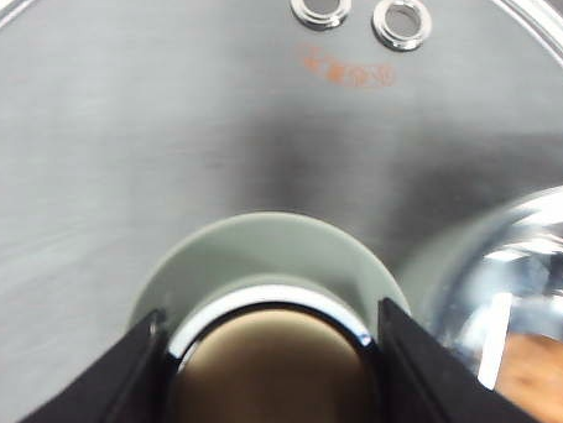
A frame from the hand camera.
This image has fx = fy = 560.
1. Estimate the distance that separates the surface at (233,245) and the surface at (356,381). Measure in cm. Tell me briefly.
Just about 3.9 centimeters.
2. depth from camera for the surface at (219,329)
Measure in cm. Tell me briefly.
It's roughly 8.7 centimeters from the lens.
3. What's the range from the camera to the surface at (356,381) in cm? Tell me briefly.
Around 8.6 centimeters.
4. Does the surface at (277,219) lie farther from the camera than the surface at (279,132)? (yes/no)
No.
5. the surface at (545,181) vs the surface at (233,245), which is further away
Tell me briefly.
The surface at (545,181) is further.
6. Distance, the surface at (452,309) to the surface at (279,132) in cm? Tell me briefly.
Roughly 22.5 centimeters.
